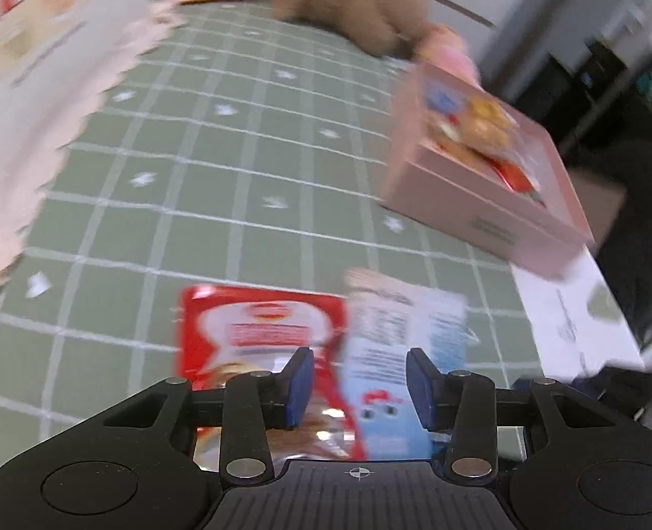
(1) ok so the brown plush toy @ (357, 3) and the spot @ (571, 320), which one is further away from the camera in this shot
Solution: the brown plush toy
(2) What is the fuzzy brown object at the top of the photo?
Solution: A plush toy
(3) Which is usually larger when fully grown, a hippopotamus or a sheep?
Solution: A hippopotamus is usually much larger than a sheep.
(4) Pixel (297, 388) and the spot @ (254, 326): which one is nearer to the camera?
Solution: pixel (297, 388)
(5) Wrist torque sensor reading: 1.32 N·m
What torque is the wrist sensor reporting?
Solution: The wrist sensor is reporting a torque of 1.32 N·m.
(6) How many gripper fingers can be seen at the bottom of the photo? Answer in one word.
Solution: Two
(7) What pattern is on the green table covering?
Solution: White grid lines with small leaf-like shapes
